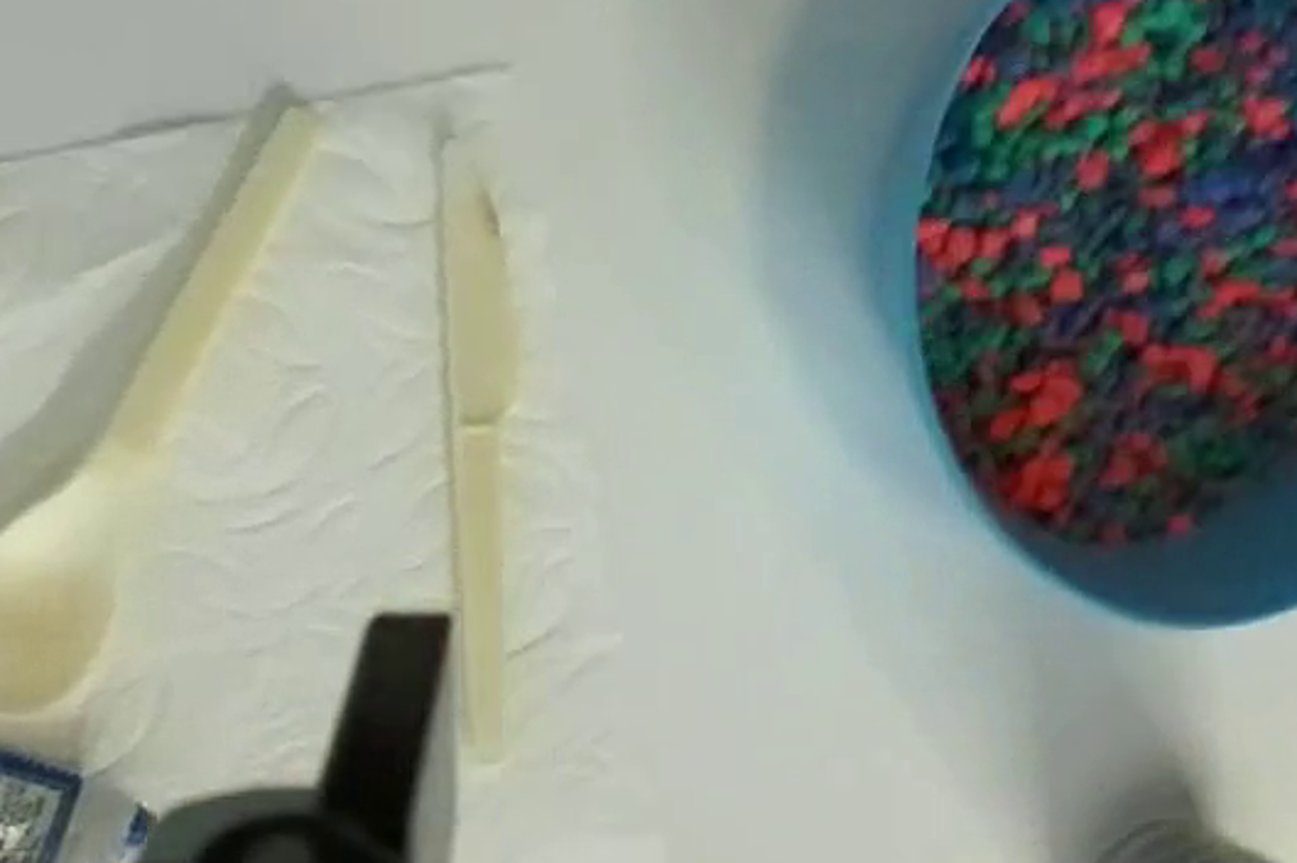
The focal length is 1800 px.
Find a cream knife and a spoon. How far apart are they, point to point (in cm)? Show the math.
Cream knife: pixel (474, 288), depth ≈ 41.3 cm
Spoon: pixel (28, 599), depth ≈ 38.3 cm
Gap across the image ≈ 11.6 cm
Depth gap = 41.3 - 38.3 = 3.0 cm
Distance = √(gap across the image² + depth gap²) = √(11.6² + 3.0²) = 12.0 cm
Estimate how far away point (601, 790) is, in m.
0.445
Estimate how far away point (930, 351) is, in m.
0.423
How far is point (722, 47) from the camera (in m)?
0.426
